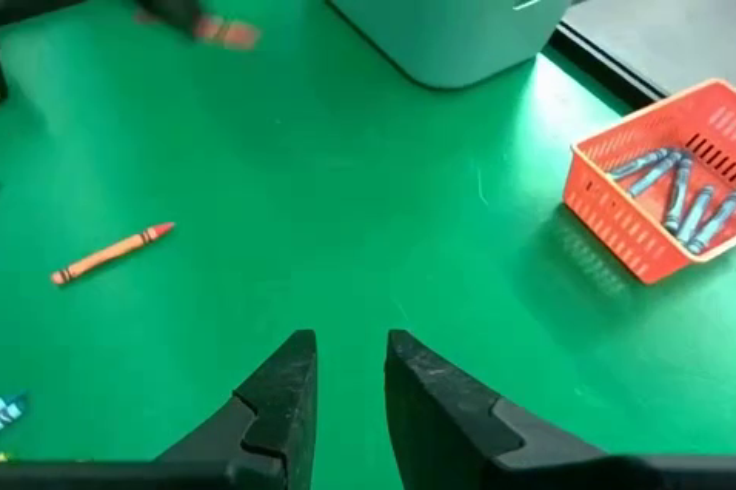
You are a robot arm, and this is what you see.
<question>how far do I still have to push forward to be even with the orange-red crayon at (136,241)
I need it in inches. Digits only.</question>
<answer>10.1</answer>
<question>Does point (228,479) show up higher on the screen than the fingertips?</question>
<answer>no</answer>
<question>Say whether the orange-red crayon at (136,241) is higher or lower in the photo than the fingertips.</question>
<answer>higher</answer>
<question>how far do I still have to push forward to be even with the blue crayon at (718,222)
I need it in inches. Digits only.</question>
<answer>10.2</answer>
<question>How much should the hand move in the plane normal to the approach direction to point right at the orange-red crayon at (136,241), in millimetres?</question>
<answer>139 left / 51 down</answer>
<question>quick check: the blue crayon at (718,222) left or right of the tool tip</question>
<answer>right</answer>
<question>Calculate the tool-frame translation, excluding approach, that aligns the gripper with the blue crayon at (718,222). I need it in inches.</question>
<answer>11.3 right / 1.5 down</answer>
